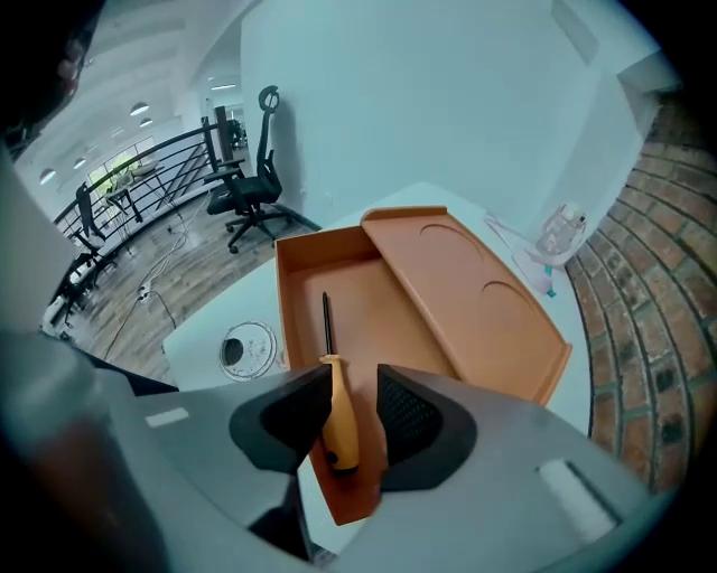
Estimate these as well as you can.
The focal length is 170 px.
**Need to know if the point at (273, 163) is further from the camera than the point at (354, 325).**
yes

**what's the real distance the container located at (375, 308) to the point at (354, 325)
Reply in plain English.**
It comes to 33 mm.

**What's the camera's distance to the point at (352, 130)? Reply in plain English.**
Approximately 715 mm.

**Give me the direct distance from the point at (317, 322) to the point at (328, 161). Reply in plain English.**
The distance is about 1128 mm.

